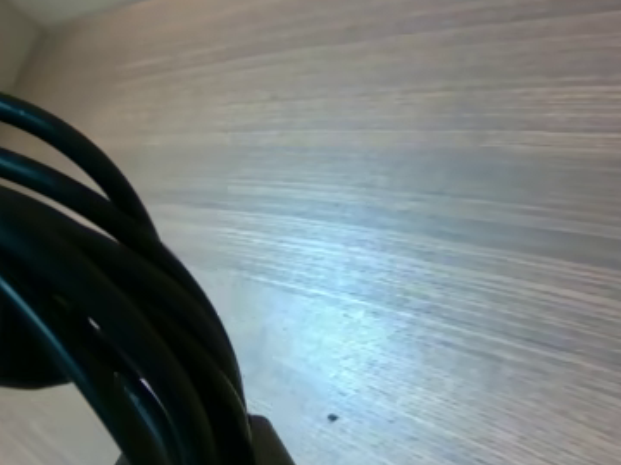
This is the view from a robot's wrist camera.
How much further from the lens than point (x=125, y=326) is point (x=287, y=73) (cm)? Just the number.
36.8
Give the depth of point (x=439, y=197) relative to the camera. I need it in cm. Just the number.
31.9
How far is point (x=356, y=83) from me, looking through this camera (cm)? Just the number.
38.9
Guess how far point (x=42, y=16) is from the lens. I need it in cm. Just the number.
78.4
